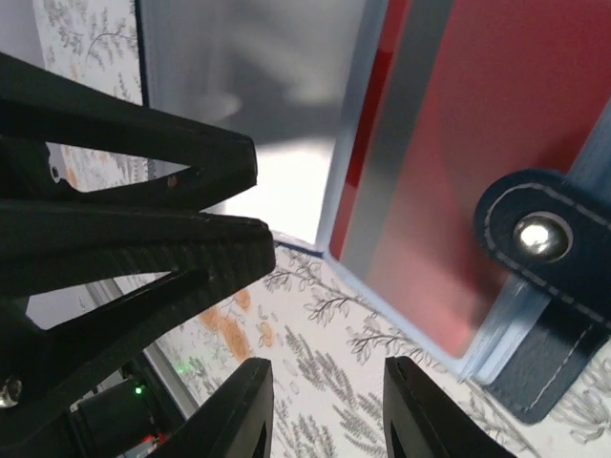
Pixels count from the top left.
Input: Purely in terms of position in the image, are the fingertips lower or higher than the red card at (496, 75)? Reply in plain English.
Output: In the image, the fingertips appear lower than the red card at (496, 75).
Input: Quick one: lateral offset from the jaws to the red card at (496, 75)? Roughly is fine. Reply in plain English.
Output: Lining my fingers up with the red card at (496, 75) takes a sideways move of 3 centimetres to the right.
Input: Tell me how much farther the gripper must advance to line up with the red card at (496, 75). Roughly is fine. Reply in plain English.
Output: Ignoring sideways offset, the red card at (496, 75) is ahead of the fingertips along the tool axis by 2 centimetres.
